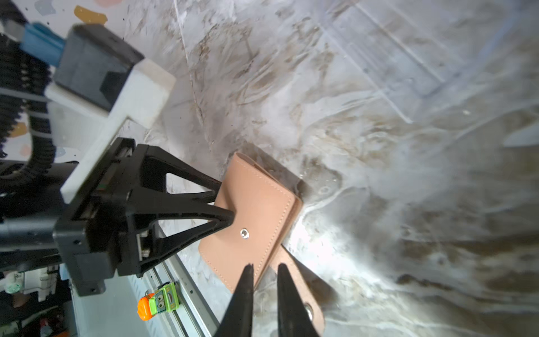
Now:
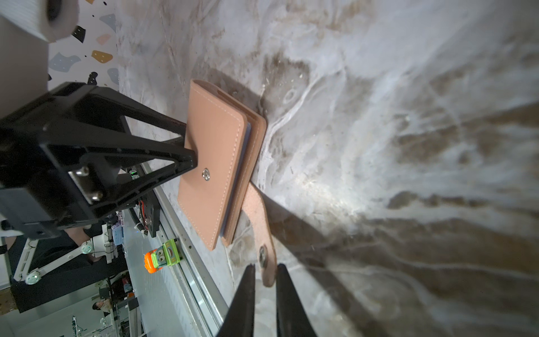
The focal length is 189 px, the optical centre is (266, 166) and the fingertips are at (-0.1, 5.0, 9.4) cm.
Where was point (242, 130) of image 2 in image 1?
[292, 205]
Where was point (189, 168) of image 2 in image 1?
[225, 226]
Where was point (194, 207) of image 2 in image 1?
[222, 258]
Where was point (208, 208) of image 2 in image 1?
[240, 261]
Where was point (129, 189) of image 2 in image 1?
[174, 245]
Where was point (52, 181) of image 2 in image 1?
[119, 242]
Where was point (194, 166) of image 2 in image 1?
[230, 224]
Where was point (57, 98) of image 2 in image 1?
[122, 161]
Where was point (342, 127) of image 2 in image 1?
[365, 223]
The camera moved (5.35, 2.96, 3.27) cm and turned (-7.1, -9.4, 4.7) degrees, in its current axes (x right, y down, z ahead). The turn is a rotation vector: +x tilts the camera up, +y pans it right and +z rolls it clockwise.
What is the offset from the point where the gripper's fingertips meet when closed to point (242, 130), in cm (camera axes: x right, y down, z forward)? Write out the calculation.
Same point in image 1: (292, 205)
Lens distortion: small
With the camera's turn undone = (292, 205) rotated by (7.1, 9.4, -4.7) degrees = (326, 178)
Disparity in x = 326 - 242 = 84 px
Pixels from centre = 326 - 266 = 60 px
Depth = (focal length * move right - pixels from centre * move ahead) / disparity = (189 * 5.35 - 60 * 3.27) / 84 = (1011.15 - 196.2) / 84 = 814.95 / 84 = 9.7 cm
Right of the camera = (x - centre x) * depth / focal length = (242 - 266) * 9.7 / 189 = -1.2 cm
Down from the camera = (y - centre y) * depth / focal length = (130 - 166) * 9.7 / 189 = -1.8 cm
Offset = (right, down, depth) - fingertips = (-1.2, -1.8, 9.7) - (-0.1, 5.0, 9.4) = (-1.1, -6.8, 0.3) cm
Between the fingers? no
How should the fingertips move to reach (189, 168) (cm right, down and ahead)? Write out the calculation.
Same point in image 1: (225, 226)
Lens distortion: small
With the camera's turn undone = (225, 226) rotated by (7.1, 9.4, -4.7) degrees = (261, 202)
Disparity in x = 261 - 189 = 72 px
Pixels from centre = 261 - 266 = -5 px
Depth = (focal length * move right - pixels from centre * move ahead) / disparity = (189 * 5.35 - (-5) * 3.27) / 72 = (1011.15 - (-16.35)) / 72 = 1027.5 / 72 = 14.3 cm
Right of the camera = (x - centre x) * depth / focal length = (189 - 266) * 14.3 / 189 = -5.8 cm
Down from the camera = (y - centre y) * depth / focal length = (168 - 166) * 14.3 / 189 = 0.2 cm
Offset = (right, down, depth) - fingertips = (-5.8, 0.2, 14.3) - (-0.1, 5.0, 9.4) = (-5.7, -4.8, 4.9) cm
Between the fingers? no
